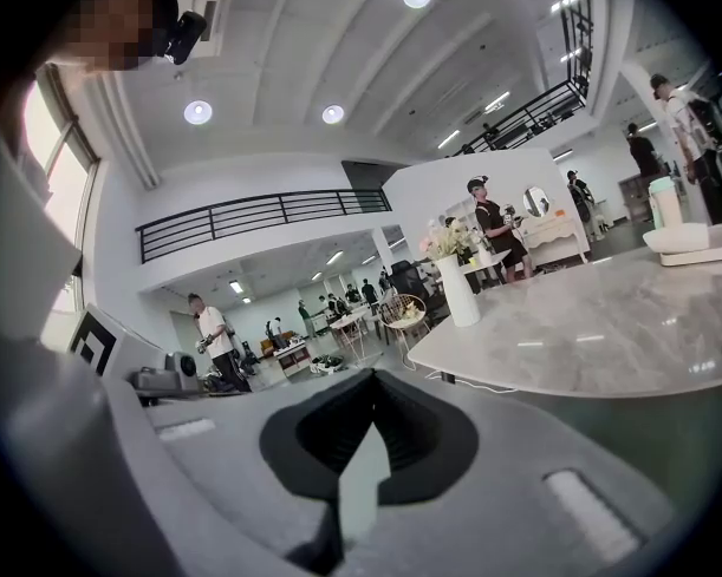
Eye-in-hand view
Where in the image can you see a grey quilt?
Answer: Grey quilt not found.
Where along the depth axis is pixel 348,141, counting from the camera? (in cm) Number only.
Answer: 488
Pixel 255,329 is how far from the camera? (in cm) Number only.
Answer: 691
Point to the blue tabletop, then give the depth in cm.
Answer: No blue tabletop in this image.
nearer the camera? pixel 311,163 or the vase
Answer: vase
